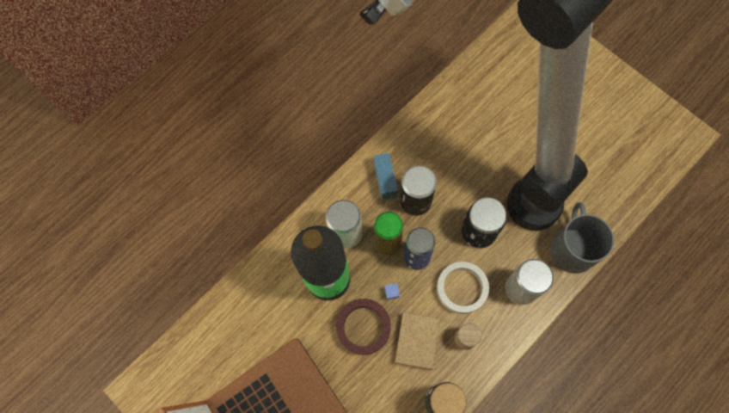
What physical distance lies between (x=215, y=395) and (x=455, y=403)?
452 millimetres

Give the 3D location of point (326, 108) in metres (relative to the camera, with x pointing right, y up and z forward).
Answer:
(-0.129, 0.329, 2.146)

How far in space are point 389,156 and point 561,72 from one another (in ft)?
1.65

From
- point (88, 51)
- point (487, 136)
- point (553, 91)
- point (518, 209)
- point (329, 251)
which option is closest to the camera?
point (553, 91)

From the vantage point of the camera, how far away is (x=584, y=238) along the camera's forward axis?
128.0cm

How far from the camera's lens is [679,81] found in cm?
214.3

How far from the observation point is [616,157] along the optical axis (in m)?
1.34

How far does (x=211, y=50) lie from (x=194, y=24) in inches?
4.30

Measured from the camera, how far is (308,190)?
2.06 m

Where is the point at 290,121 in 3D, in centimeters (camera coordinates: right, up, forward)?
(-24.6, 28.4, 213.5)

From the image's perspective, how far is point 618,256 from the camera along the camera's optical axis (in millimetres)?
1965

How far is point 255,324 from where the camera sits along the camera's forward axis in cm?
124.9

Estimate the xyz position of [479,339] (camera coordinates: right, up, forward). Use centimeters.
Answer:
(21.0, -24.3, 116.4)

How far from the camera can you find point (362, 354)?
47.34 inches

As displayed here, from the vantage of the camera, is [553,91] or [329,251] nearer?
[553,91]

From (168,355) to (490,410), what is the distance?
1002 millimetres

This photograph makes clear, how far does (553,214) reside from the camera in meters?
1.26

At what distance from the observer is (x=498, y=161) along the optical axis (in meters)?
1.34

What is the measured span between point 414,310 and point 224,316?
0.37m

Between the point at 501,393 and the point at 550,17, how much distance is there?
135.1 cm

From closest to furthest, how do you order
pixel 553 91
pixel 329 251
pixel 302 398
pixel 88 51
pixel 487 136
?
pixel 553 91
pixel 329 251
pixel 302 398
pixel 487 136
pixel 88 51

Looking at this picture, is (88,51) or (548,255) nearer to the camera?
(548,255)

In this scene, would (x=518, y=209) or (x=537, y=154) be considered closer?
(x=537, y=154)
